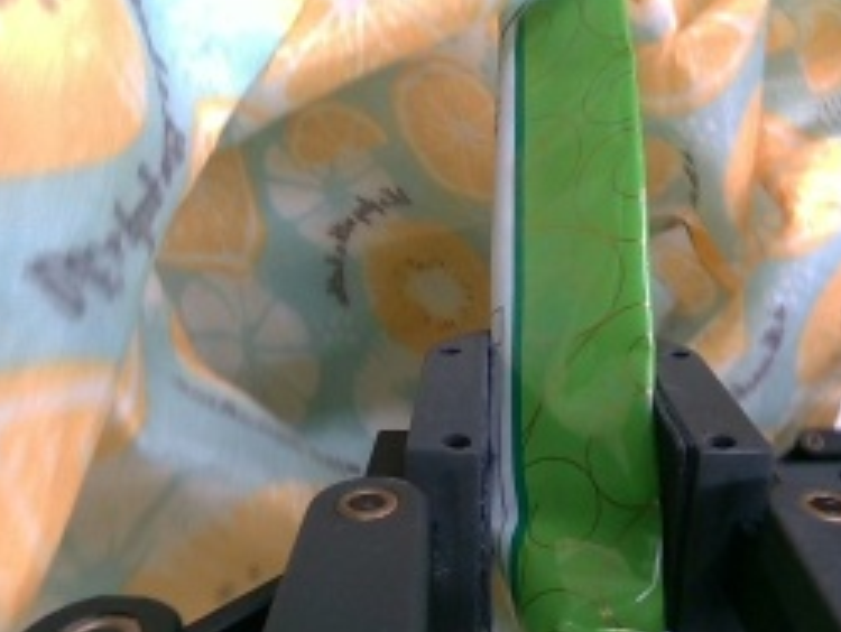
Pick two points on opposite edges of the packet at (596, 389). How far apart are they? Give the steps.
True size ≈ 2.0 cm
Endpoints: (495, 395), (653, 387)
Size in the image = √((653 − 495)² + (395 − 387)²) = 158 px
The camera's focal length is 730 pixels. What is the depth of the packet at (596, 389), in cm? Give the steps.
Depth = focal length × true size ÷ size in the image = 730 × 2.0 ÷ 158 = 9.2 cm
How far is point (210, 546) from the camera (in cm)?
14.0
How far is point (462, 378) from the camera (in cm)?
9.7
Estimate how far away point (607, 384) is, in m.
0.09
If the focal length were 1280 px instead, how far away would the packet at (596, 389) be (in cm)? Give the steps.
Depth = focal length × true size ÷ size in the image = 1280 × 2.0 ÷ 158 = 16.2 cm
